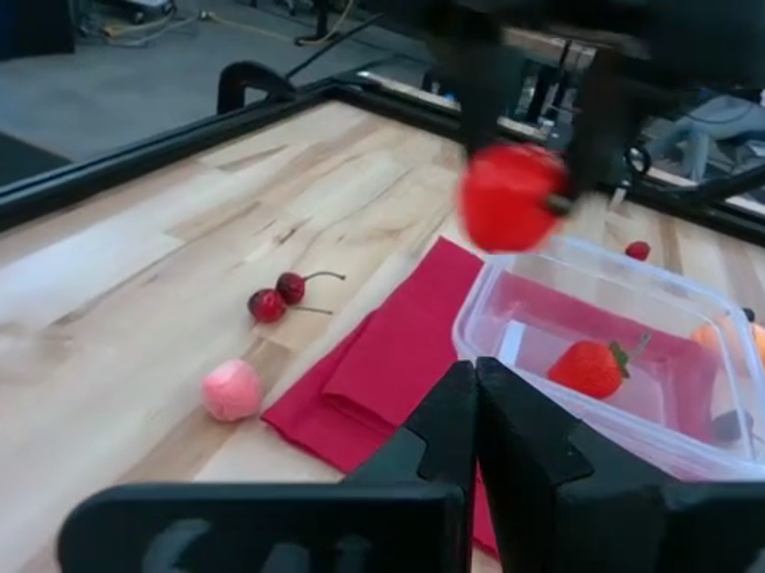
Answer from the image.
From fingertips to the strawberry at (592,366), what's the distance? 22.6 cm
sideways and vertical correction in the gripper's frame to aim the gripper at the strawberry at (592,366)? right 9.1 cm and down 9.5 cm
